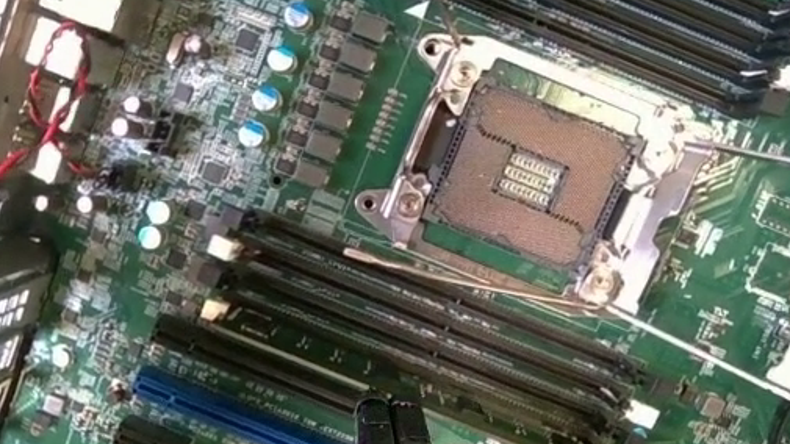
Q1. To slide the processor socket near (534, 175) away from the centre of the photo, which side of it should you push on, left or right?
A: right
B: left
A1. B

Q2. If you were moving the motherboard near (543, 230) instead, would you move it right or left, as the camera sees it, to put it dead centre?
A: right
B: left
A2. B

